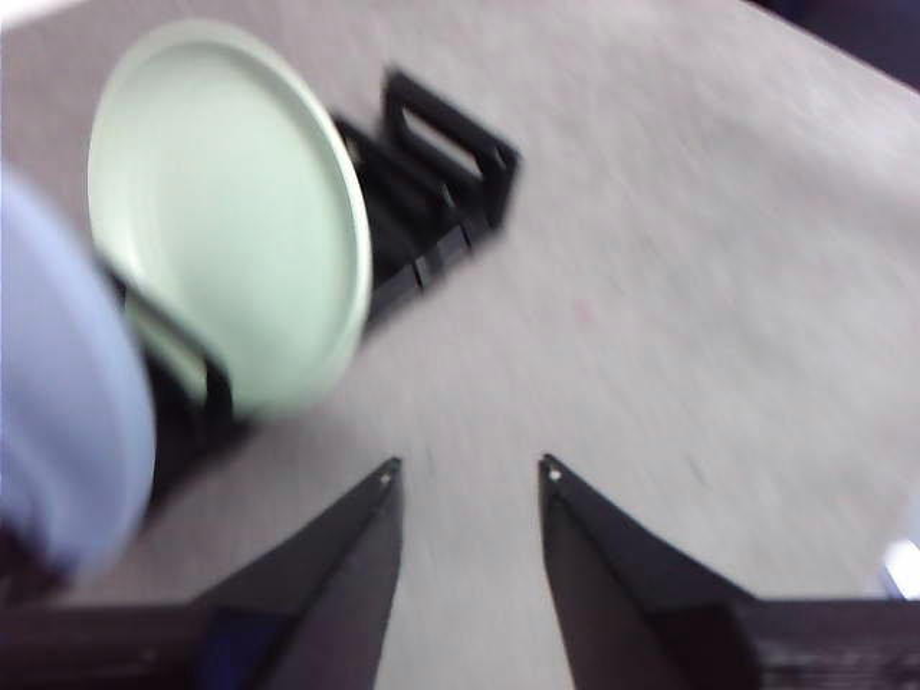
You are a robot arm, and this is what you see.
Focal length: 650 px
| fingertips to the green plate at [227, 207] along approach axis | 23 cm |
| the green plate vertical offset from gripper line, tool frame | up by 2 cm |
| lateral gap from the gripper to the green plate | left by 13 cm |
